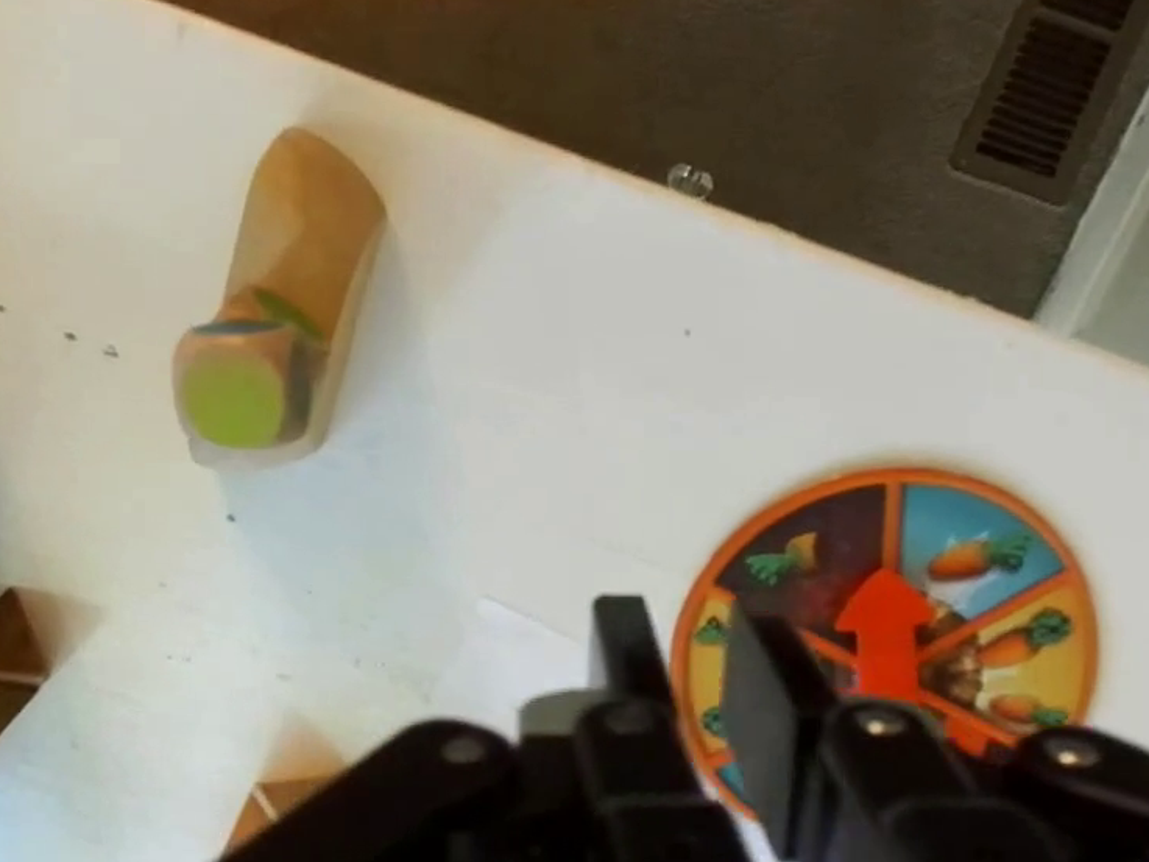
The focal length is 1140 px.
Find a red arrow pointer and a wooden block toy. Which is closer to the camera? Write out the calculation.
Red arrow pointer: at (887, 610), depth ≈ 25.3 cm
Wooden block toy: at (258, 365), depth ≈ 18.7 cm
Depths: 18.7 < 25.3
Answer: wooden block toy
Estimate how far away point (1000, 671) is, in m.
0.261
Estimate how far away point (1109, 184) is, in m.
1.191
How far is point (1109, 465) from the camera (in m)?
0.246
